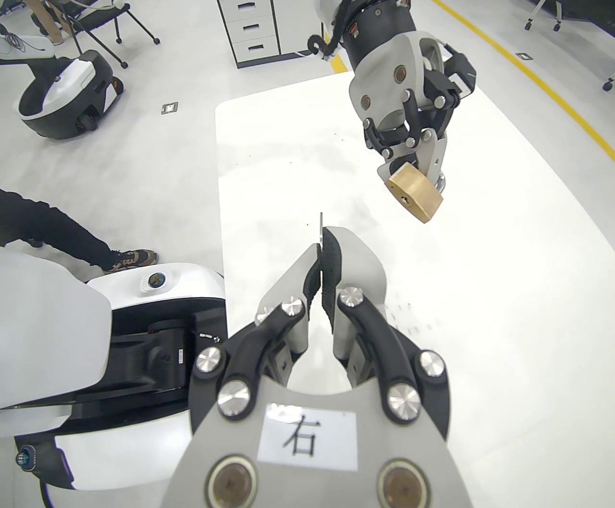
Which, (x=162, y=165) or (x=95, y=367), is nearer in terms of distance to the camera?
(x=95, y=367)

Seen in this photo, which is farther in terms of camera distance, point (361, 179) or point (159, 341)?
point (159, 341)

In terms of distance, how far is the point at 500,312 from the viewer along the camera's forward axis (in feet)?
0.93

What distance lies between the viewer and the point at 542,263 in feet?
1.00

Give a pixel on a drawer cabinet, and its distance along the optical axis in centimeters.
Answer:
(251,29), 167.1 centimeters

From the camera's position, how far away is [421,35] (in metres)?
0.15

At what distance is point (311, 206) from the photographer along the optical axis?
39.0 centimetres

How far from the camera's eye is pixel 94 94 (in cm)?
156.9

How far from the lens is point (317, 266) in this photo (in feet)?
0.36

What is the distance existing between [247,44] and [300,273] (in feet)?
7.77

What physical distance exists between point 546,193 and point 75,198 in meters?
2.27

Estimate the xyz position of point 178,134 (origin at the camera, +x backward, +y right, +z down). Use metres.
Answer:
(-1.601, -0.953, -0.792)

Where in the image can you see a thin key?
(321, 227)

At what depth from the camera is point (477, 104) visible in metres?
0.45

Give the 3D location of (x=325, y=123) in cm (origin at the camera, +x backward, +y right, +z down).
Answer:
(-47.3, 3.2, -25.1)

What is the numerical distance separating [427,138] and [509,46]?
9.586 feet

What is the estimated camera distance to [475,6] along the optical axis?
226.7cm

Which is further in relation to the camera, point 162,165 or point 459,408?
point 162,165

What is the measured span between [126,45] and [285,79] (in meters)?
2.23

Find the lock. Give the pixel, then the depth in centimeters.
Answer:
[416, 192], 18.0 centimeters
